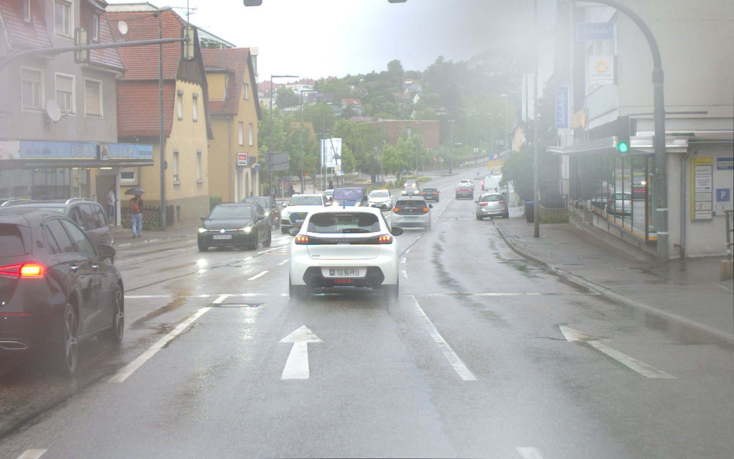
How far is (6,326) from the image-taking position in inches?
409

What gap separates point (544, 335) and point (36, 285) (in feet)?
21.0

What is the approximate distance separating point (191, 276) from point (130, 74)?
1557 inches

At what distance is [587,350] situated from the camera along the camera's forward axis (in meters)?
13.6

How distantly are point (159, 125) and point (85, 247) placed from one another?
53493 millimetres

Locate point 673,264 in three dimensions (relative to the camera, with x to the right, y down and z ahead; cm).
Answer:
(665, 85, 2825)

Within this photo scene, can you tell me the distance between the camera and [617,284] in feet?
74.9

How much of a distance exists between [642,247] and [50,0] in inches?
942

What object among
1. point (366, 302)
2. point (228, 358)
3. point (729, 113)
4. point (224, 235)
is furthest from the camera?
point (224, 235)

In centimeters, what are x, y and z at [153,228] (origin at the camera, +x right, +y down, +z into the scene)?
(-819, 13, 5072)

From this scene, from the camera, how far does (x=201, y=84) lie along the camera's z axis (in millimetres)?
68056

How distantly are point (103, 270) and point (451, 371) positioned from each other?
10.4ft

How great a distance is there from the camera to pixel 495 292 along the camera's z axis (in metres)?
21.7

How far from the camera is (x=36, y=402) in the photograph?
33.5 feet

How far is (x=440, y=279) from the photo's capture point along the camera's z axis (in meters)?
25.0

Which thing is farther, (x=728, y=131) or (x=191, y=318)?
(x=728, y=131)

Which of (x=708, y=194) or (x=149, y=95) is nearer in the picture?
(x=708, y=194)

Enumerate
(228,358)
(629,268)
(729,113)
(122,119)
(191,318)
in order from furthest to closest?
(122,119), (729,113), (629,268), (191,318), (228,358)

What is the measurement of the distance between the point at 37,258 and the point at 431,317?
712 centimetres

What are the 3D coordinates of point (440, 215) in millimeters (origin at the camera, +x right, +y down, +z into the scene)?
(3265, -391, 56528)

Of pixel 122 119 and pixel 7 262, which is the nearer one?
pixel 7 262

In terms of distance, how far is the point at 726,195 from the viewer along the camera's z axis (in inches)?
1154

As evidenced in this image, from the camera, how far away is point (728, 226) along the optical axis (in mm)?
29336
